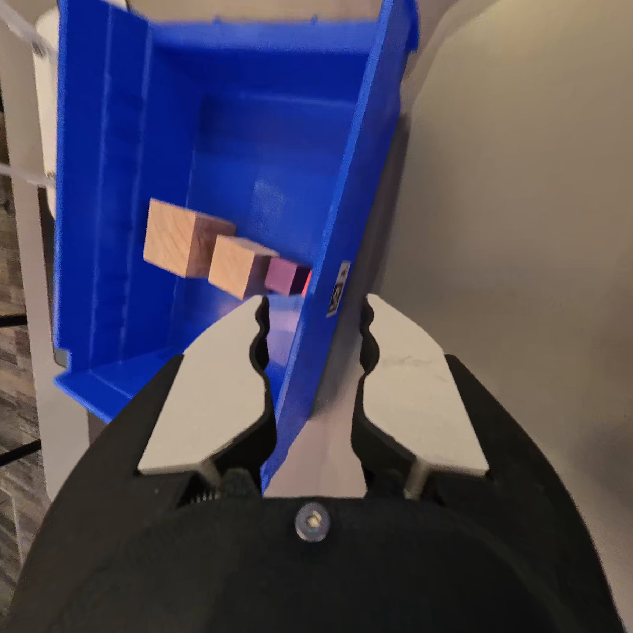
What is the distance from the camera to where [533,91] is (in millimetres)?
178

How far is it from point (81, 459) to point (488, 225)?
0.766ft

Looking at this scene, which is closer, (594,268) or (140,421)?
(140,421)

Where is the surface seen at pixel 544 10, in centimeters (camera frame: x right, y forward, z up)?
(13.3, 17.2, 17.9)

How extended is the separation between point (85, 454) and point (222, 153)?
277 millimetres

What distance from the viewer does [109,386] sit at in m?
0.250

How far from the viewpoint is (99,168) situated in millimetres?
223

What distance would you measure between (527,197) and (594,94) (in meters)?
0.059

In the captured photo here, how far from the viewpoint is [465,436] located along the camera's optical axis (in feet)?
0.219

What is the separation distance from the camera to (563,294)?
0.605 feet

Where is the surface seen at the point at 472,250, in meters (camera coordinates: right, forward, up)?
(0.108, 0.201, 0.046)

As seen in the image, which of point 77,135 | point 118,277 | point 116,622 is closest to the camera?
point 116,622

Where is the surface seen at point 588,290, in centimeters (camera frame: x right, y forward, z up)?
(16.9, 17.9, 1.6)

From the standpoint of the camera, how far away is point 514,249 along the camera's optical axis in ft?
0.629

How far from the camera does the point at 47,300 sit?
415 mm

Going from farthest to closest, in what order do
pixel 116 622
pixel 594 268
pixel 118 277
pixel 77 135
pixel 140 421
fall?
pixel 118 277 > pixel 77 135 > pixel 594 268 > pixel 140 421 > pixel 116 622

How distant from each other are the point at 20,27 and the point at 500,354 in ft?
1.759

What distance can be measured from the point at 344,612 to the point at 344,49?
0.234 m

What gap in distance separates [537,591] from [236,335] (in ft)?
0.293

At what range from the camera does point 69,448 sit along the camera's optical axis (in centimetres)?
44.6

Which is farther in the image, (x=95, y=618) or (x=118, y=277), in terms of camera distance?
(x=118, y=277)

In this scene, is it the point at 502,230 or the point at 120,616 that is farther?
the point at 502,230

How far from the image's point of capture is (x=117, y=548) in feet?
0.156
